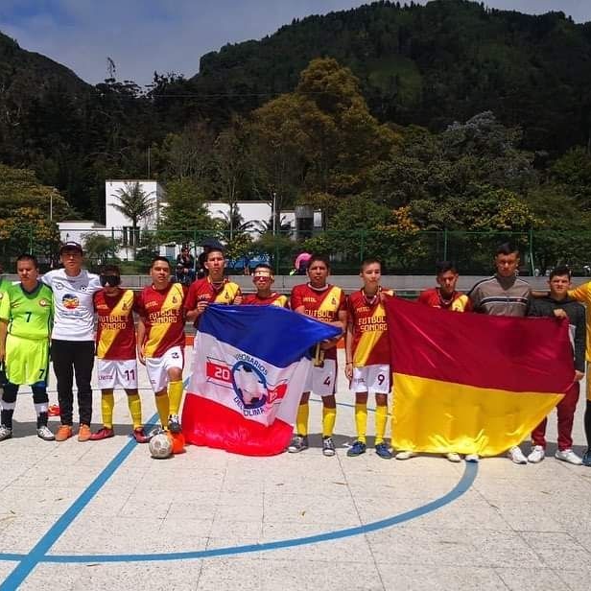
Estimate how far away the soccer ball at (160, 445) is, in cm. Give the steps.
Edge pixels: (161, 432), (161, 459)
Real size ≈ 26.2 cm
Size in the image = 459 - 432 = 27 px
Focal length ≈ 670 px
Distance from the camera = focal length * real size / size in the image = 670 * 26.2 / 27 = 650.1 cm
